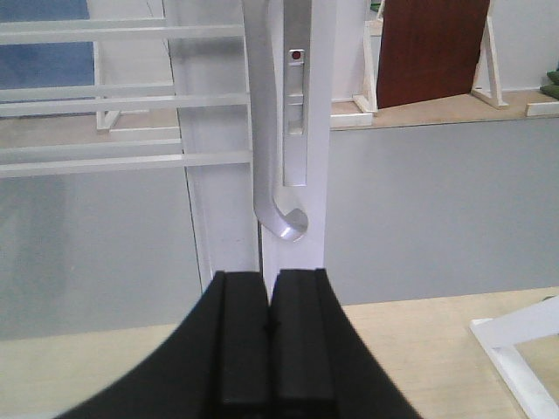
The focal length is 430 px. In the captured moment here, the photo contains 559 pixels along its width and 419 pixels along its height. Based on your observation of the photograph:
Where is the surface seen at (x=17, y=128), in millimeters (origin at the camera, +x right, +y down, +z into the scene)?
(-278, -70, 475)

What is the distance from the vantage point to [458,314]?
1.379 metres

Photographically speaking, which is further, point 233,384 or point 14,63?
point 14,63

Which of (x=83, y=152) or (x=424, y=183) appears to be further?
(x=424, y=183)

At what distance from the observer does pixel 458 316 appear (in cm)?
137.1

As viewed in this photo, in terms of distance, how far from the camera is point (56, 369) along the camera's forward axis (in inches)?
45.88

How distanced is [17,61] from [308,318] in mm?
473

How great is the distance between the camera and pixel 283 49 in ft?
1.378

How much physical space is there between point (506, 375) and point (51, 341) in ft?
4.275

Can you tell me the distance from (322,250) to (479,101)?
2.968 metres

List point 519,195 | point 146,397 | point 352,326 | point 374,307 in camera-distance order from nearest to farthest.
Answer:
point 146,397, point 352,326, point 374,307, point 519,195

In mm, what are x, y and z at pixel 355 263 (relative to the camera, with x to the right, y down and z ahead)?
(319, 271, 1640)

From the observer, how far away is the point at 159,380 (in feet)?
0.236

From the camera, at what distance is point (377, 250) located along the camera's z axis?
67.33 inches

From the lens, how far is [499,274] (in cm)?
159.0

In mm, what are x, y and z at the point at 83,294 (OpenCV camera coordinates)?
(-662, 362, 1528)

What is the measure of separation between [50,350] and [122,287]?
1.034 feet

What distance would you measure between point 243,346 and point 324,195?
0.429m

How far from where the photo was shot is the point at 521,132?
8.692 feet

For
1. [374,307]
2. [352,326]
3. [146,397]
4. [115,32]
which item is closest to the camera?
[146,397]

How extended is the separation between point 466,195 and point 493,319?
95.7 cm

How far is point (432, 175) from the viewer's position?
7.342 feet

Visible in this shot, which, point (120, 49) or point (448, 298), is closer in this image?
point (120, 49)
